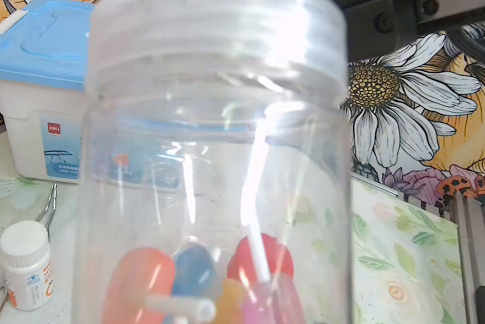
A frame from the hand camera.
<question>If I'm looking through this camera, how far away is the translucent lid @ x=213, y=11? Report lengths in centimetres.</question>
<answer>5.7 cm</answer>
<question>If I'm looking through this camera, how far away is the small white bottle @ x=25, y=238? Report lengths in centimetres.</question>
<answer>36.1 cm</answer>
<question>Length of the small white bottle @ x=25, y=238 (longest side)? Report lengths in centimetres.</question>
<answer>8.8 cm</answer>
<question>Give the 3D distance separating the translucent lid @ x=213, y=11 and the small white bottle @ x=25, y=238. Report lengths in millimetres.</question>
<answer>369 mm</answer>
